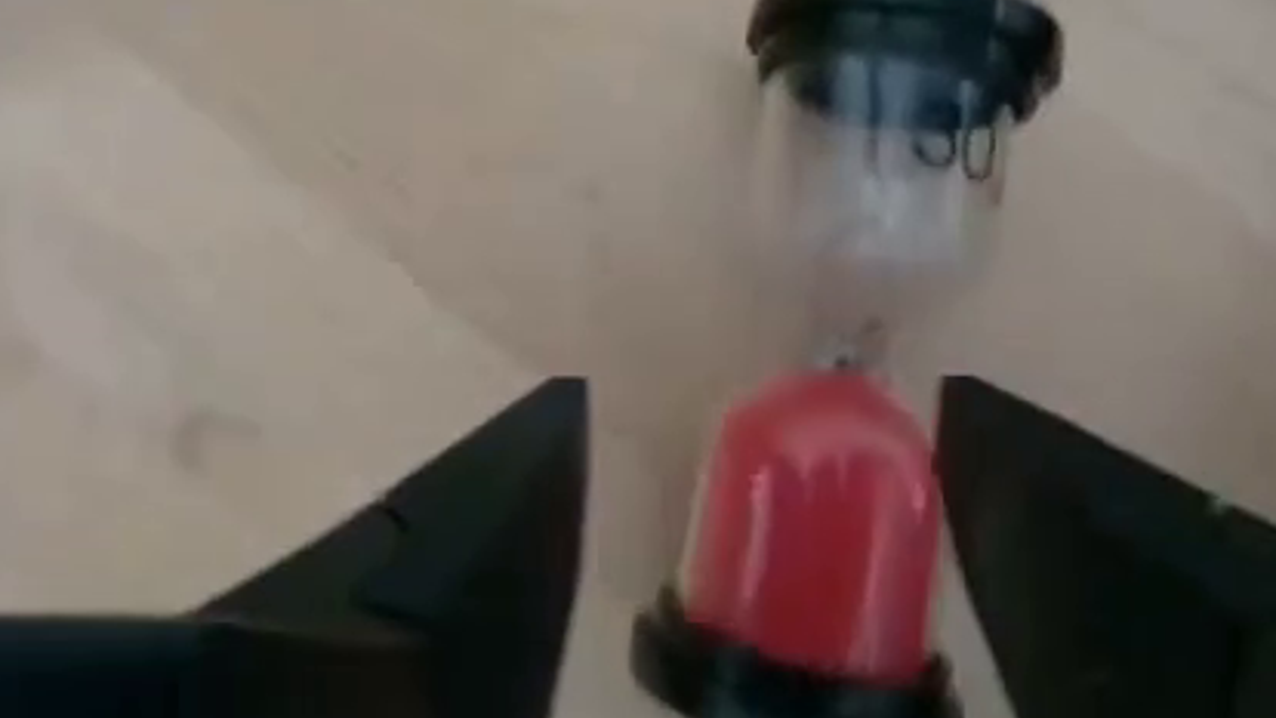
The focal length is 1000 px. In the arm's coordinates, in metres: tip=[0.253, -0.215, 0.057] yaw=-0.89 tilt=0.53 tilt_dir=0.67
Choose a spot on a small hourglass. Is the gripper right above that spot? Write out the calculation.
Small hourglass: at (861, 426)
Going straight down, the gripper lands at: (738, 416)
Offset right in the picture ≈ 0.018 m
Offset up in the picture ≈ -0.002 m
Picture right, in the arm's axes = (cos(yaw), sin(yaw)) = (cos(-0.89), sin(-0.89)) = (0.629, -0.777)
Picture up, in the arm's axes = (-sin(yaw), cos(yaw)) = (0.777, 0.629)
Move = offset right × picture right + offset up × picture up = 0.018 × (0.629, -0.777) + (-0.002) × (0.777, 0.629) = (0.010, -0.015) m
New position = tip + move = (0.253, -0.215) + (0.010, -0.015) = (0.263, -0.230) m
Distance to move = √(0.010² + (-0.015)²) = 0.018 m
Lined up (within 0.02 m)? 0.018 < 0.02, so yes
